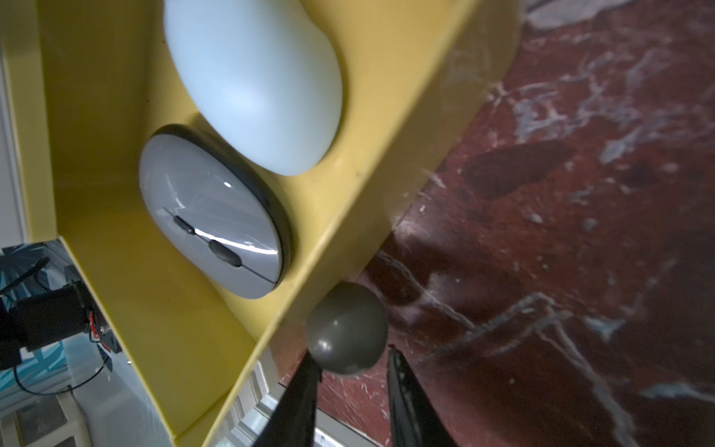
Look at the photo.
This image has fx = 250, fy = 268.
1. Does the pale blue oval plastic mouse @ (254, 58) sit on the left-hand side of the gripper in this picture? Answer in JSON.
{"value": true}
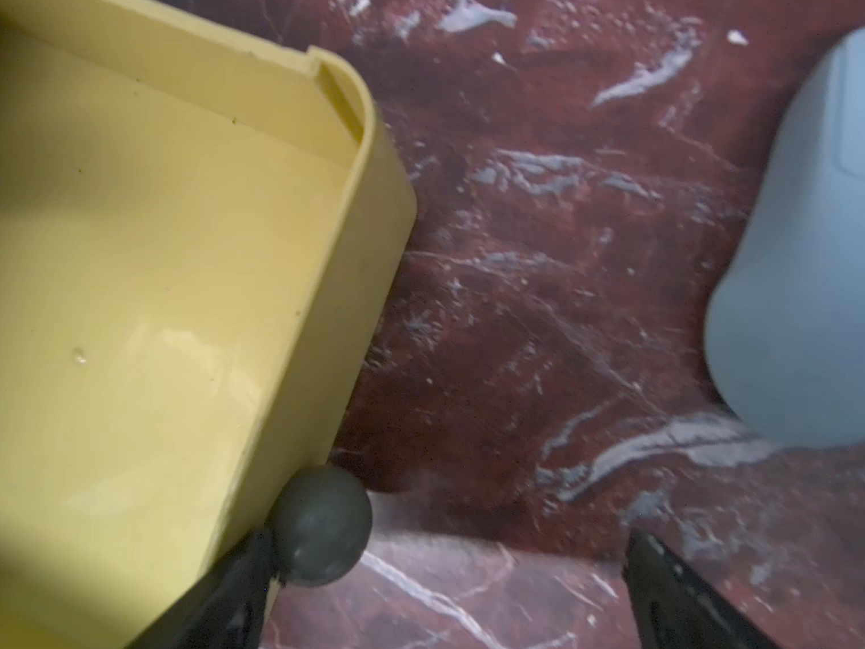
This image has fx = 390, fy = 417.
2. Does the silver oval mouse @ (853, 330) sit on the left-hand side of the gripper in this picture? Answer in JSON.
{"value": false}
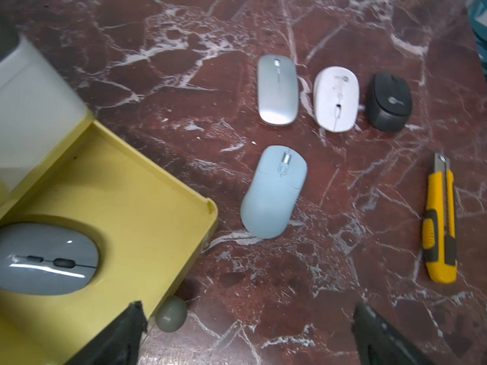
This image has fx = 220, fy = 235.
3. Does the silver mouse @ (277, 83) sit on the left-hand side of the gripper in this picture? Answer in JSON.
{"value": false}
